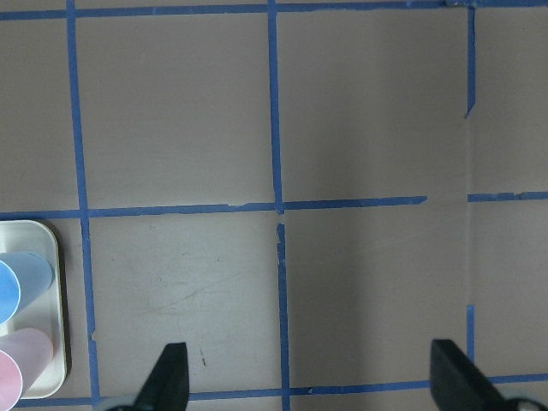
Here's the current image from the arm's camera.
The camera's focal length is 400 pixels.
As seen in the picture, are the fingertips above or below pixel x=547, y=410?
Above.
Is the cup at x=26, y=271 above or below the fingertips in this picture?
Above.
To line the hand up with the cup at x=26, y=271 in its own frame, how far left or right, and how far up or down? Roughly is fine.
29 cm to the left; 4 cm down.
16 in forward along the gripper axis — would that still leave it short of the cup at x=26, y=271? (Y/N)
N.
